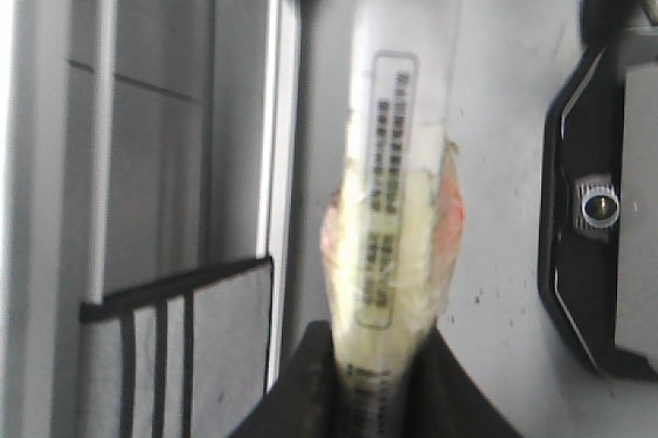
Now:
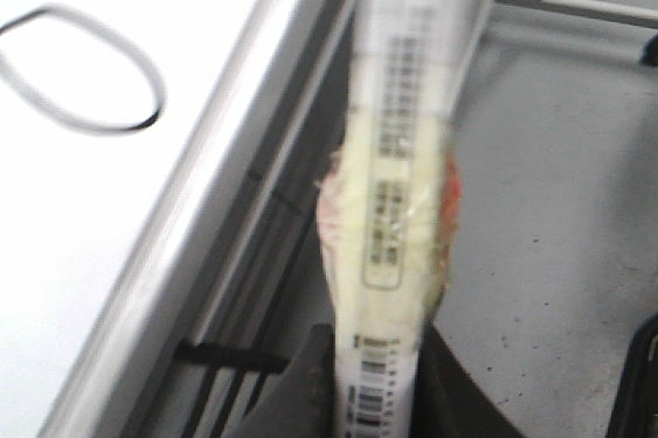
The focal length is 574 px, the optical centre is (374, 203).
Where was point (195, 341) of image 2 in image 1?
[95, 298]
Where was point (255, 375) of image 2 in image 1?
[181, 298]
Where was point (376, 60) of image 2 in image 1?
moved
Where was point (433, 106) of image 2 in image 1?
moved
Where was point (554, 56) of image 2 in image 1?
out of view
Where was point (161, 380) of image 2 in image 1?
[75, 347]
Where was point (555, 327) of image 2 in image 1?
[474, 133]
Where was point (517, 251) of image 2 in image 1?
hidden
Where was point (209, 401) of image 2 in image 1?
[138, 342]
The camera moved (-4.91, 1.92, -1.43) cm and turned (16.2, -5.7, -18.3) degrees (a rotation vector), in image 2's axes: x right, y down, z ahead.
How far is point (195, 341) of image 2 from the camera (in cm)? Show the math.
In image 1: (95, 298)
Lens distortion: small
With the camera's turn undone = (95, 298) rotated by (-16.2, 5.7, 18.3) degrees = (104, 376)
Shift in x = 104 - 195 = -91 px
Pixels from centre = 104 - 374 = -270 px
Depth = (focal length × move right - pixels from centre × move ahead) / shift = (574 × (-4.91) - (-270) × (-1.43)) / (-91) = (-2818.34 - 386.1) / (-91) = -3204.44 / (-91) = 35.2 cm
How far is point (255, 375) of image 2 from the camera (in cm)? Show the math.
In image 1: (181, 298)
Lens distortion: small
With the camera's turn undone = (181, 298) rotated by (-16.2, 5.7, 18.3) degrees = (183, 407)
Shift in x = 183 - 255 = -72 px
Pixels from centre = 183 - 374 = -191 px
Depth = (focal length × move right - pixels from centre × move ahead) / shift = (574 × (-4.91) - (-191) × (-1.43)) / (-72) = (-2818.34 - 273.13) / (-72) = -3091.47 / (-72) = 42.9 cm
